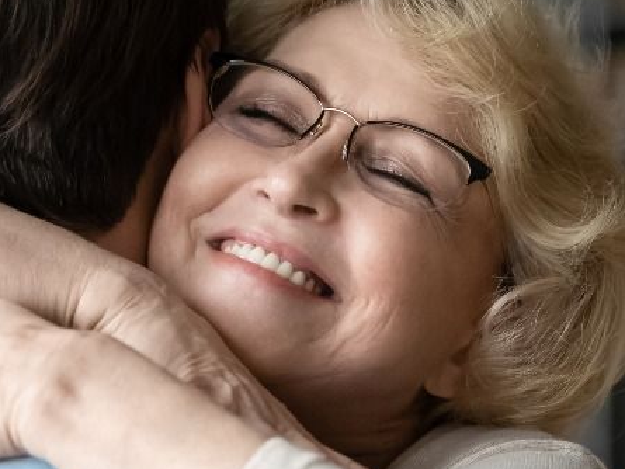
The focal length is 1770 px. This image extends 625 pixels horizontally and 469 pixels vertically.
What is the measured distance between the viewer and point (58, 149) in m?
1.14

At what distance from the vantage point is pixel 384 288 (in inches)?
52.5

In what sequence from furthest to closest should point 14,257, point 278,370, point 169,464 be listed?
point 278,370, point 14,257, point 169,464

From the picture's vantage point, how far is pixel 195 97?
1.32 m

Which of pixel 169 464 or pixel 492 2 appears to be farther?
pixel 492 2

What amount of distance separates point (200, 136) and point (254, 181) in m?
0.06

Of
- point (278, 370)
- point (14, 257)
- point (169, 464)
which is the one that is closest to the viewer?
point (169, 464)

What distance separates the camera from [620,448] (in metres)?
6.00

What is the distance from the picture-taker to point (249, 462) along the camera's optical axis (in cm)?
93

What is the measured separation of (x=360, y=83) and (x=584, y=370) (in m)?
0.30

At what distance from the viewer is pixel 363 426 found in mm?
1472

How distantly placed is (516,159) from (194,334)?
1.23ft

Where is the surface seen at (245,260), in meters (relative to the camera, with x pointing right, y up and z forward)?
(-0.05, -0.02, 1.30)

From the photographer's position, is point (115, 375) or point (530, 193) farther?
point (530, 193)

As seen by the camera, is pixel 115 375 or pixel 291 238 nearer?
pixel 115 375

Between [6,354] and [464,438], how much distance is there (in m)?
0.42

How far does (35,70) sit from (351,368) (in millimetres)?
386

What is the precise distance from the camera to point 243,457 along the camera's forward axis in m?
0.94

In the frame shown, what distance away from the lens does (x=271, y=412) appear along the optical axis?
112 centimetres

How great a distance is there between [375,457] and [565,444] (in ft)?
1.03

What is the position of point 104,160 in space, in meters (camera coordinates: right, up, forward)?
(-0.14, 0.05, 1.20)

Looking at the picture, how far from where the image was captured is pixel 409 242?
135 cm

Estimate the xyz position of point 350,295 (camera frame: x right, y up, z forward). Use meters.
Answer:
(0.03, -0.05, 1.33)
